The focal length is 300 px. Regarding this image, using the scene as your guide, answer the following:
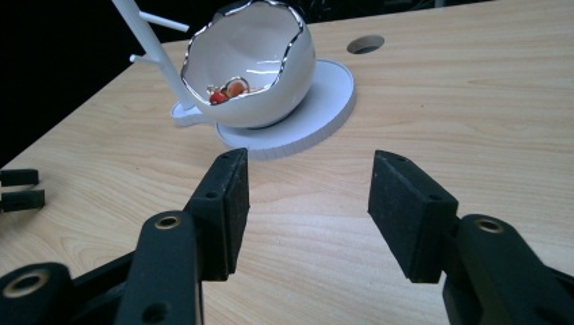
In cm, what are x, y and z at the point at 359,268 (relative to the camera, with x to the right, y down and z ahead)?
(4.9, 7.1, 19.7)

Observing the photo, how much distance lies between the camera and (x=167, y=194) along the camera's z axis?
1.031 ft

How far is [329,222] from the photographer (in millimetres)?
228

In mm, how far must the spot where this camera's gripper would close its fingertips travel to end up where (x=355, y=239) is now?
118

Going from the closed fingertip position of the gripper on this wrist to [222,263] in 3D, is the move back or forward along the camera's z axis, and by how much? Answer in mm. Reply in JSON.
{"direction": "back", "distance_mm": 34}

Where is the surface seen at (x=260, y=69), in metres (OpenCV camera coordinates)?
(-0.030, -0.108, 0.343)

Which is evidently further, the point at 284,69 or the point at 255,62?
the point at 255,62

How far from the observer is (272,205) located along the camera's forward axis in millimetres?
258

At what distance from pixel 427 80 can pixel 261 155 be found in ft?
0.62

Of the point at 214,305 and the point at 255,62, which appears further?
the point at 255,62

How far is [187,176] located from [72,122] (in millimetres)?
379

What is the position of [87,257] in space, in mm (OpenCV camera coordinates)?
(-197, 95, 288)

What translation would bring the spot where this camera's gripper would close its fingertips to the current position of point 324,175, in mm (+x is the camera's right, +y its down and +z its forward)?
(25, 5, 150)

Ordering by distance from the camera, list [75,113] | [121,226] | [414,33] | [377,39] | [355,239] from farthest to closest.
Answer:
[75,113] → [377,39] → [414,33] → [121,226] → [355,239]

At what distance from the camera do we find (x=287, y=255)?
22.0cm

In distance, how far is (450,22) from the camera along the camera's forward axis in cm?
36.6

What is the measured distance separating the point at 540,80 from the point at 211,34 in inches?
12.52

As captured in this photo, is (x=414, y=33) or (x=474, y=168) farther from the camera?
(x=414, y=33)

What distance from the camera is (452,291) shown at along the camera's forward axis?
0.07m

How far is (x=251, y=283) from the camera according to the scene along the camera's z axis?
0.21 m

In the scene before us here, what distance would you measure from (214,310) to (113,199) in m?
0.21

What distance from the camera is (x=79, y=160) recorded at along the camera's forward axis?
0.43m

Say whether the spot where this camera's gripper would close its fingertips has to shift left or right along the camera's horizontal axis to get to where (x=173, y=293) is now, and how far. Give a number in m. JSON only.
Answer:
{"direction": "left", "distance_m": 0.028}

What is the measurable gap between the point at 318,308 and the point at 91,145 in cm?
43.9

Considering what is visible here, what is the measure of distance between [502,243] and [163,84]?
1.846ft

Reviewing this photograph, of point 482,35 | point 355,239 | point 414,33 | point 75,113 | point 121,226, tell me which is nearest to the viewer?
point 355,239

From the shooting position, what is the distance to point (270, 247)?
230mm
